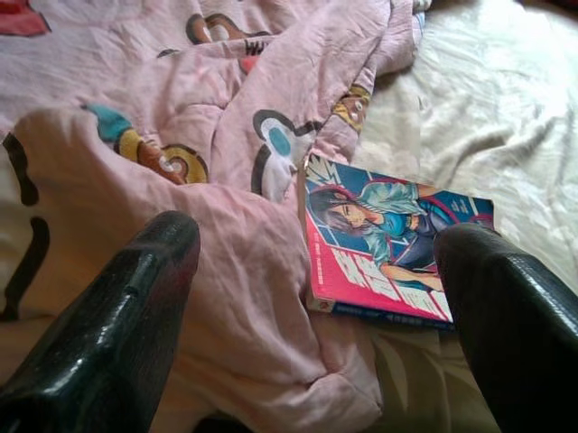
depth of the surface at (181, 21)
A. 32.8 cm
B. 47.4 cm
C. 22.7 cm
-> B.
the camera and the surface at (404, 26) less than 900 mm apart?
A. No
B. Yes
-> B.
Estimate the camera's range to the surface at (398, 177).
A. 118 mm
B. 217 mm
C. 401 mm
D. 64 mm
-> C.
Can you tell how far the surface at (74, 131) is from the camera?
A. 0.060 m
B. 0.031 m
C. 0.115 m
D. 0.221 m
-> D.
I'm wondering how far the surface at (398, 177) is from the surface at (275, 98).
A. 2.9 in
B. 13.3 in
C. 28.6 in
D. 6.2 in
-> D.
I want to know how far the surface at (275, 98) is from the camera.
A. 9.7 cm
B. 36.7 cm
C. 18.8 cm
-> B.
